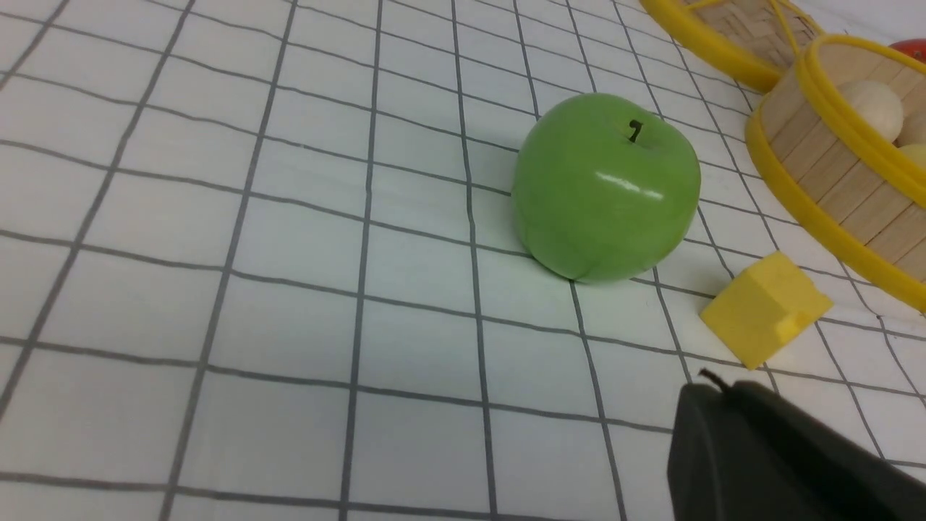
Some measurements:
Width of the green apple near [606, 186] please. (Unit: cm) Spell it out.
Answer: seven centimetres
